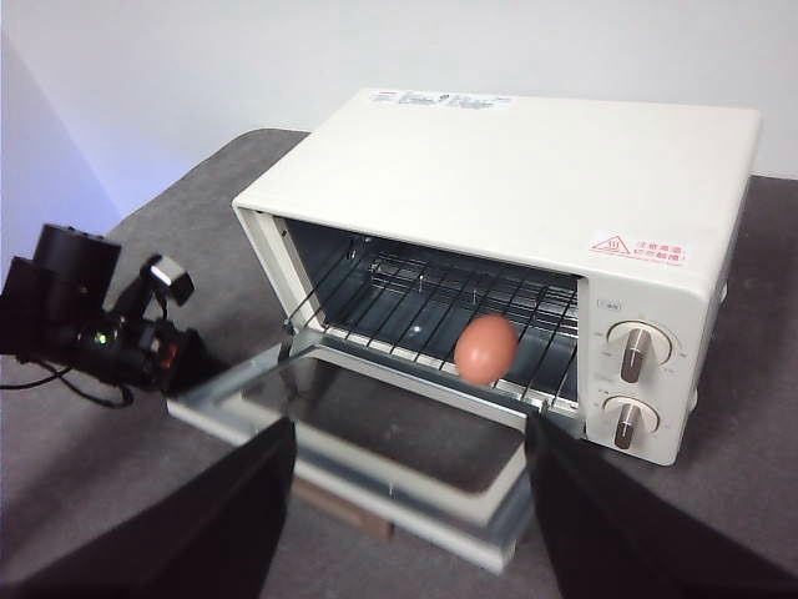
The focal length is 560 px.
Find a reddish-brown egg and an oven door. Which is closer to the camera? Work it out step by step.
Reddish-brown egg: at (485, 348), depth: about 42.8 cm
Oven door: at (375, 437), depth: about 50.9 cm
Compare the depths: 42.8 < 50.9
Closer to the camera: reddish-brown egg
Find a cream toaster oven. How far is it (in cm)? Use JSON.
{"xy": [499, 164], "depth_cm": 42.4}
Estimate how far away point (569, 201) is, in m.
0.375
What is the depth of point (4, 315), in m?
0.444
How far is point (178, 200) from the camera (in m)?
0.906
